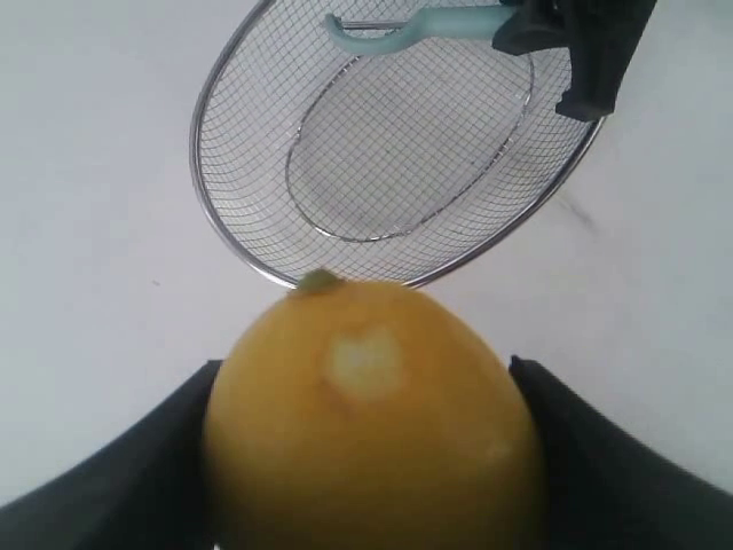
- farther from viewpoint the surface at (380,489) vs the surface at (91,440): the surface at (91,440)
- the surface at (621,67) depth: 0.248 metres
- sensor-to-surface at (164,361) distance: 0.368 metres
